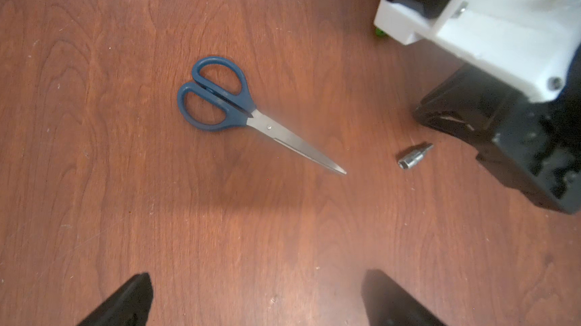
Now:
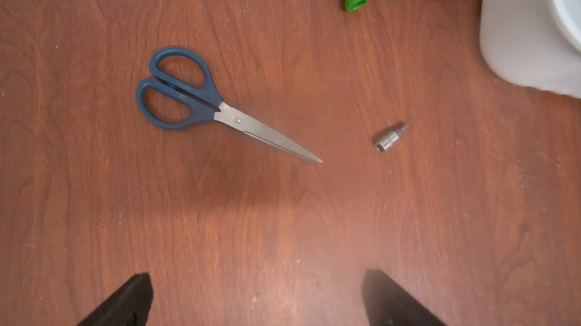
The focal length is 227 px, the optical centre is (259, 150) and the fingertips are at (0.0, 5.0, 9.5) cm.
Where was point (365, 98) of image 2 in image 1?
[391, 117]
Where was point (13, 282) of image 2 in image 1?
[48, 259]
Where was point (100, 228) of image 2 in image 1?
[132, 216]
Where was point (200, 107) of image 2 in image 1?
[234, 112]
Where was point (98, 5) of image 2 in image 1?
[149, 14]
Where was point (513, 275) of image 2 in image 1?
[536, 306]
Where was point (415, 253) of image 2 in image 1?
[434, 272]
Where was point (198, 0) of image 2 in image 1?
[240, 16]
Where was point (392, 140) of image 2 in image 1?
[415, 158]
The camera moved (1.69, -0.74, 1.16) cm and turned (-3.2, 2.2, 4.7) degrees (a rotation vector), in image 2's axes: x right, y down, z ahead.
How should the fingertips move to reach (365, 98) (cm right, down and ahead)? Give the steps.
In image 1: (391, 117)
Lens distortion: small, but non-square pixels can throw off triangulation
Depth ≈ 20.5 cm
Right of the camera ≈ 9.5 cm
Down from the camera ≈ -4.3 cm
Offset = (right, down, depth) - fingertips = (9.5, -4.3, 20.5) - (0.0, 5.0, 9.5) = (9.5, -9.3, 11.0) cm
Between the fingers? no
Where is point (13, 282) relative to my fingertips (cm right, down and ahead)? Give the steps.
In image 1: (48, 259)
Lens distortion: small
With the camera's turn undone = (48, 259) rotated by (3.2, -2.2, -4.7) degrees = (47, 265)
Disparity in x = 47 - 13 = 34 px
Pixels from centre = 47 - 259 = -212 px
Depth = (focal length * move right - pixels from centre * move ahead) / disparity = (227 * 1.69 - (-212) * 1.16) / 34 = (383.63 - (-245.92)) / 34 = 629.55 / 34 = 18.5 cm
Right of the camera ≈ -20.1 cm
Down from the camera ≈ 10.1 cm
Offset = (right, down, depth) - fingertips = (-20.1, 10.1, 18.5) - (0.0, 5.0, 9.5) = (-20.1, 5.1, 9.0) cm
Between the fingers? no
